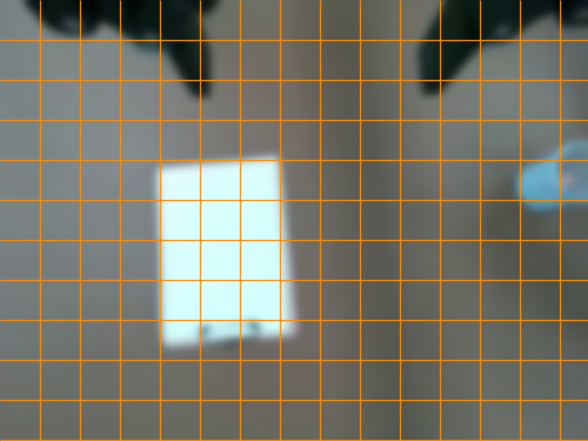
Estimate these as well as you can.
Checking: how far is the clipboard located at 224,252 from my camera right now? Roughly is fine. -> I'd estimate 61 cm.
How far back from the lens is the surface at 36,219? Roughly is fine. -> That's 63 cm.
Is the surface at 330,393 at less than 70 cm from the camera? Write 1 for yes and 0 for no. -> 1
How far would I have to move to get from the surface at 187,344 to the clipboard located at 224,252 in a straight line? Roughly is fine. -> Around 16 cm, point to point.
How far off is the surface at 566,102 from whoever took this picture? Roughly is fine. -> Approximately 63 cm.
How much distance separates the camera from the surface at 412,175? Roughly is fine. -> About 62 cm.
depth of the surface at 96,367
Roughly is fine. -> 58 cm.
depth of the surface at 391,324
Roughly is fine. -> About 58 cm from the camera.
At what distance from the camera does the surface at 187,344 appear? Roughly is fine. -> Depth: 59 cm.
